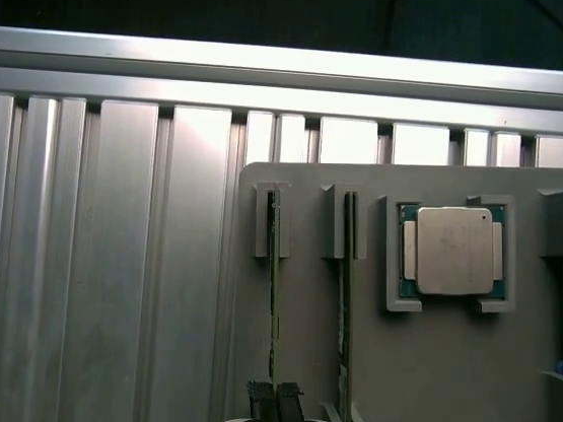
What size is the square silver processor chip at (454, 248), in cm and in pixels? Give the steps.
Physical span ≈ 4.2 cm
Edge pixels: (454, 207), (454, 294)
Apparent span = 294 - 207 = 87 px
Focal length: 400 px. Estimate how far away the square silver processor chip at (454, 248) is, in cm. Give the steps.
Depth = focal length × physical span / apparent span = 400 × 4.2 / 87 = 19.3 cm
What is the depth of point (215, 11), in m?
1.096
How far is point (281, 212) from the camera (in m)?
0.186
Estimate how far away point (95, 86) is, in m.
0.216
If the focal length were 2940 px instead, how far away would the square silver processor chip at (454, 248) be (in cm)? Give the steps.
Depth = focal length × physical span / apparent span = 2940 × 4.2 / 87 = 141.9 cm
